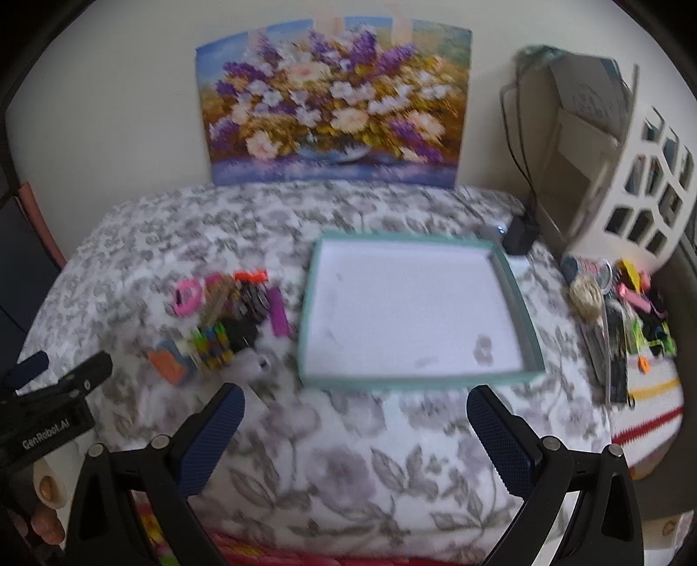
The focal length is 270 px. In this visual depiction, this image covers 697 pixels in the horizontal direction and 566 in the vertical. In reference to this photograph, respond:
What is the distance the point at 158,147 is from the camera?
1.699 ft

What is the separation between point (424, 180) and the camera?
0.54 m

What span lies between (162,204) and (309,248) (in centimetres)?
50.8

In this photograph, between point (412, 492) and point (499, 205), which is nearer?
point (412, 492)

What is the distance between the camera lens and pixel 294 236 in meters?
0.44

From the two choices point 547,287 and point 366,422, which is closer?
point 366,422

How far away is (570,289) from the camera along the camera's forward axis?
357 mm

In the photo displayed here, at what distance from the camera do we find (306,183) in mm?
557

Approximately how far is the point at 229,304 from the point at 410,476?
0.30 meters

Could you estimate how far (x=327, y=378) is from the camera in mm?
296

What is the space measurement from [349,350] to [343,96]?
0.49 metres

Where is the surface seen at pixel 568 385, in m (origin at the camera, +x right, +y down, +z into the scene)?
(0.304, 0.111, 0.275)

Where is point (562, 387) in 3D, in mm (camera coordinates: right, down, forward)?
(289, 111, 274)

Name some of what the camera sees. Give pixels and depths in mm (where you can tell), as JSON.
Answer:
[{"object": "black charger", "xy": [520, 237], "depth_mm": 337}, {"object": "teal-rimmed tray", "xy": [307, 321], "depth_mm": 320}, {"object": "white lattice shelf", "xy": [644, 174]}]

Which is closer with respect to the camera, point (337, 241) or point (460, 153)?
point (337, 241)

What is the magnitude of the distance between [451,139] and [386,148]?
0.475 ft

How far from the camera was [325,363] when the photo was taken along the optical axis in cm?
30.7

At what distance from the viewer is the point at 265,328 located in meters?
0.34
